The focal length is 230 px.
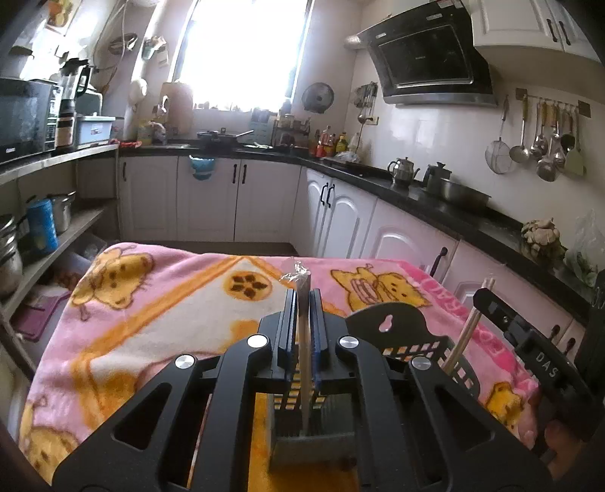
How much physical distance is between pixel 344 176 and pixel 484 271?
0.737 metres

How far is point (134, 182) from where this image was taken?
3.913ft

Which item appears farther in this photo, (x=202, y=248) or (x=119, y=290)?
(x=202, y=248)

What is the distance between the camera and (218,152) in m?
1.331

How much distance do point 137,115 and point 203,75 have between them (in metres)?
0.674

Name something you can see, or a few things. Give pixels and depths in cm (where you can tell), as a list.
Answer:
- pink cartoon blanket (151, 302): 31.3 cm
- black slotted utensil holder (416, 340): 17.9 cm
- black counter (472, 211)

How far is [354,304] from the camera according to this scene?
16.47 inches

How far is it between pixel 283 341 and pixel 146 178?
157.0 cm

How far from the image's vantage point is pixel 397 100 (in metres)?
1.308

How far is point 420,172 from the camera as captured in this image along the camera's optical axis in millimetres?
1255

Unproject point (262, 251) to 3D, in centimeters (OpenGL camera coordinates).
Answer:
(-28.1, -6.8, -164.8)

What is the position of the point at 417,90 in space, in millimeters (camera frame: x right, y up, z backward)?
(715, 933, -1091)

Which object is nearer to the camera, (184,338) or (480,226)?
(184,338)

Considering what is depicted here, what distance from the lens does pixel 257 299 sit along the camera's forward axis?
1.272 ft

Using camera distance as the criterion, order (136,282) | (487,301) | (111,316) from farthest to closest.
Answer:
(136,282)
(111,316)
(487,301)

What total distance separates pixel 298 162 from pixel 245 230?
1.976ft

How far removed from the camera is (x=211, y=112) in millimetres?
1664

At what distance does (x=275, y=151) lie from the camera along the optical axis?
1677 millimetres
